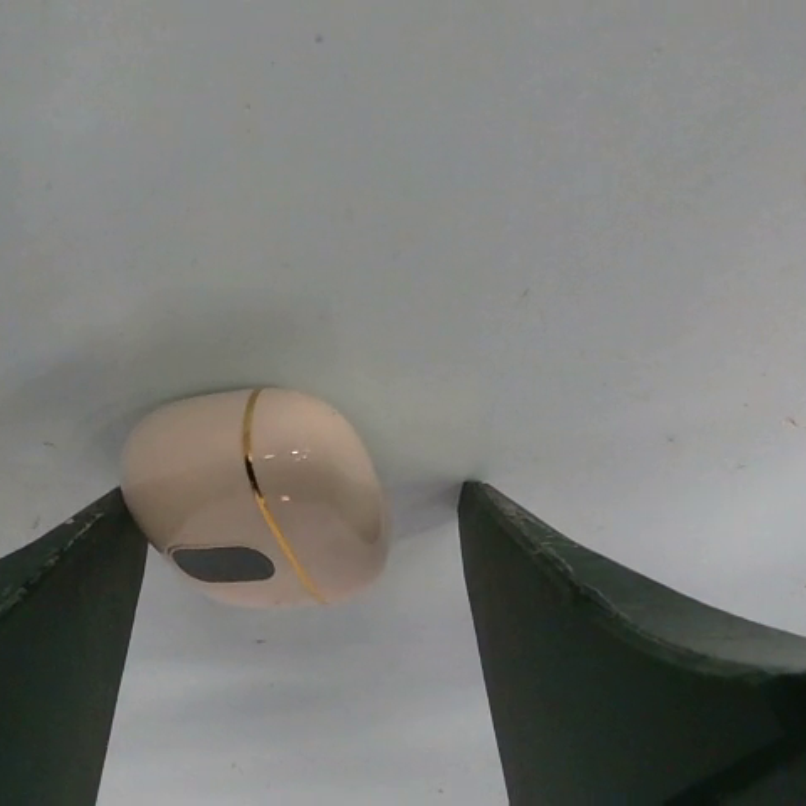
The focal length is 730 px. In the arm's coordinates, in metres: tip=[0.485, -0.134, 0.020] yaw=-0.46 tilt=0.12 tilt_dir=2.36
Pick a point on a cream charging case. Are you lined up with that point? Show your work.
Cream charging case: at (252, 487)
Where the gripper would land: (301, 496)
Offset right in the picture ≈ -0.007 m
Offset up in the picture ≈ 0.020 m
Picture right, in the arm's axes = (cos(yaw), sin(yaw)) = (cos(-0.46), sin(-0.46)) = (0.896, -0.444)
Picture up, in the arm's axes = (-sin(yaw), cos(yaw)) = (0.444, 0.896)
Move = offset right * picture right + offset up * picture up = -0.007 * (0.896, -0.444) + 0.020 * (0.444, 0.896) = (0.003, 0.021) m
Goal = tip + move = (0.485, -0.134) + (0.003, 0.021) = (0.488, -0.113) m
Distance to move = sqrt(0.003^2 + 0.021^2) = 0.021 m
Lined up (within 0.02 m)? 0.021 >= 0.02, so no
